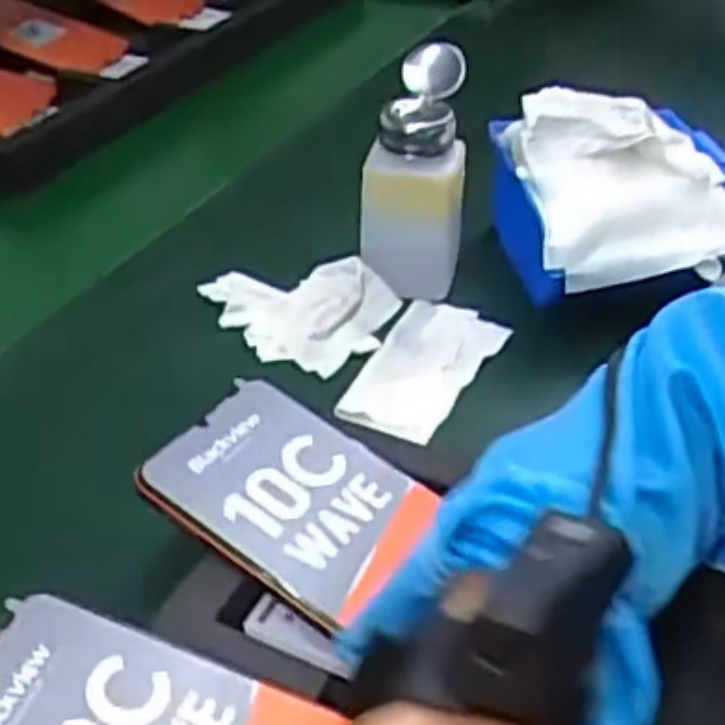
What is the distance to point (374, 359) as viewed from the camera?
1.769 ft

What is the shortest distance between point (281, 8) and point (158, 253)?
367mm

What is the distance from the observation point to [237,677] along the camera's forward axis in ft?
1.17

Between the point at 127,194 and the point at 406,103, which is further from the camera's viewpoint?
the point at 127,194

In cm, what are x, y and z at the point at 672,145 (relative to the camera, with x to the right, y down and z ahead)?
(16.8, -11.7, 56.7)

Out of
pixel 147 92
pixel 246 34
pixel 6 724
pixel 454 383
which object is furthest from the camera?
pixel 246 34

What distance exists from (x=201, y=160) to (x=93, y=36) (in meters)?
0.13

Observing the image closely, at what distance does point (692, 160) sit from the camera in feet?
1.87

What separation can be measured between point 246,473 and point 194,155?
0.47m

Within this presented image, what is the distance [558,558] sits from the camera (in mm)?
284

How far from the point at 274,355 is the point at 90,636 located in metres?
0.22

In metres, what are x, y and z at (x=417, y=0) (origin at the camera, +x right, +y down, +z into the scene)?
(0.048, -0.317, 0.931)

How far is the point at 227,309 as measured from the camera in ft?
1.87

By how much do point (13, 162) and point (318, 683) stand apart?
0.50 m

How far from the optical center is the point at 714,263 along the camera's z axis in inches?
21.15

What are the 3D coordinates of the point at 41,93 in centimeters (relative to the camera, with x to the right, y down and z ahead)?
(-23.2, -19.5, 78.4)

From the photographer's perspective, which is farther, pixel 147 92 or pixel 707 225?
pixel 147 92

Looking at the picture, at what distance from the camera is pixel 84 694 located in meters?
0.34

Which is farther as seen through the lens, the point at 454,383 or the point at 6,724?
the point at 454,383

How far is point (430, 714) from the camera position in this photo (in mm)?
290

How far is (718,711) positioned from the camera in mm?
354

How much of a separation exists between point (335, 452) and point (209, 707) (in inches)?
4.78

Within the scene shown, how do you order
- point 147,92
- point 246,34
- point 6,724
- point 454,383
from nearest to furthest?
point 6,724, point 454,383, point 147,92, point 246,34
